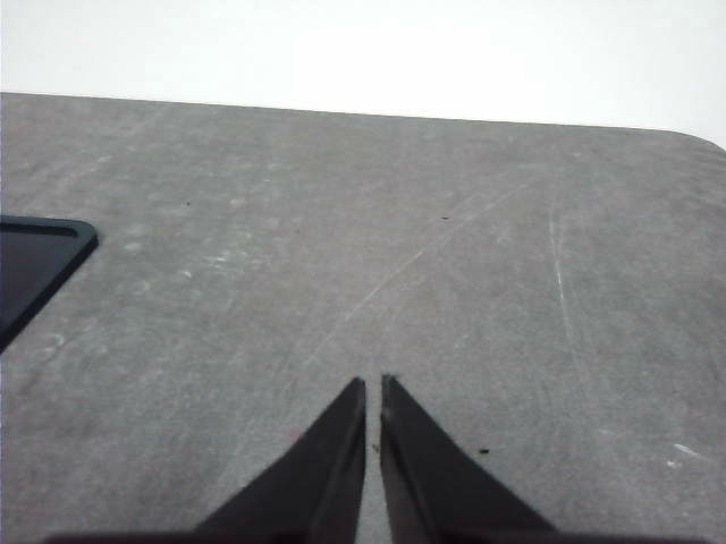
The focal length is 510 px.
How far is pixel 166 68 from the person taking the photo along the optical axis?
0.67 m

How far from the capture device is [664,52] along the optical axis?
25.48 inches

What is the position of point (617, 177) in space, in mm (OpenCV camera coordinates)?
(266, -102, 561)

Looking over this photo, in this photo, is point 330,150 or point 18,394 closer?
point 18,394

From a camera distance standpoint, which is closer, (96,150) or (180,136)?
(96,150)

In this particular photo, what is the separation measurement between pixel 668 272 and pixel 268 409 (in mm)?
323

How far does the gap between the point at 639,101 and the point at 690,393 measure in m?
0.51

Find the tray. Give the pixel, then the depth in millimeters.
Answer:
(35, 266), 352 millimeters

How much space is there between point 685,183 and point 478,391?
1.381 ft

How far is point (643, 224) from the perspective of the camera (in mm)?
468

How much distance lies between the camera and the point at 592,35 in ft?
2.10

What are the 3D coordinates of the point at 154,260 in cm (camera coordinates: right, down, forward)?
(-15.9, -0.8, 37.5)

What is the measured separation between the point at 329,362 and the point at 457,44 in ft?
1.65

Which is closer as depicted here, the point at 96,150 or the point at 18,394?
the point at 18,394

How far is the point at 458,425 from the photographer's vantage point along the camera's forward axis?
26.6cm

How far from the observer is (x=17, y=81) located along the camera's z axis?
67.9cm

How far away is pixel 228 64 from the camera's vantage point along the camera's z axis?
66.4 centimetres

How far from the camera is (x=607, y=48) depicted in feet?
2.12
